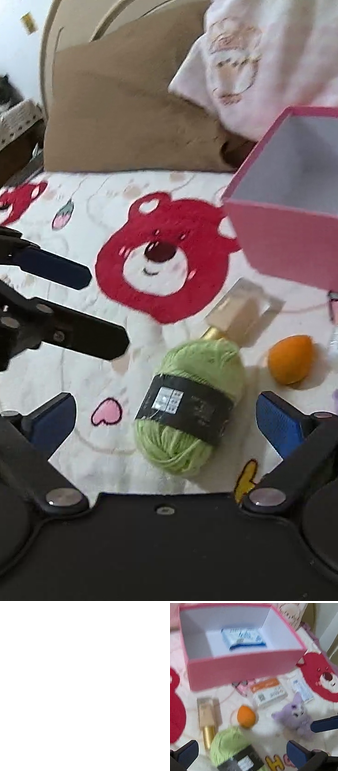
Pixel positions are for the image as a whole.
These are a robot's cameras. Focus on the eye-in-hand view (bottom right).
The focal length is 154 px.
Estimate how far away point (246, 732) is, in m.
0.328
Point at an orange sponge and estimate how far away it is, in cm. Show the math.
Position in the image: (245, 713)
Endpoints: (238, 710), (253, 725)
Apparent span = √((253 − 238)² + (725 − 710)²) = 21 px
Real span ≈ 4.5 cm
Depth = focal length × real span ÷ apparent span = 154 × 4.5 ÷ 21 = 33.0 cm
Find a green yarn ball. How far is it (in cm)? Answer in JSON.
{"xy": [237, 754], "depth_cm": 23.9}
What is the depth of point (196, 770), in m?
0.265
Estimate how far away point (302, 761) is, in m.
0.105
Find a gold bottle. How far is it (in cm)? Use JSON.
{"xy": [207, 719], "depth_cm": 30.0}
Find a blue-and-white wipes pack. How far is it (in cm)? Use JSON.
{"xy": [243, 638], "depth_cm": 41.6}
